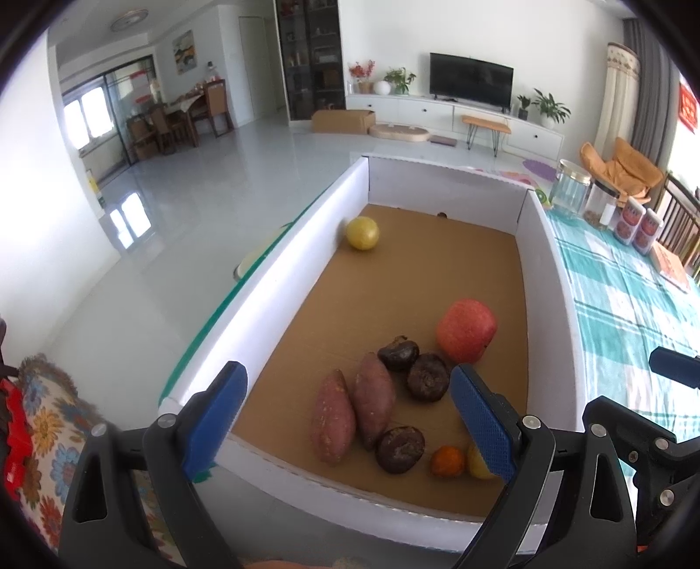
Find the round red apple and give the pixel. column 466, row 330
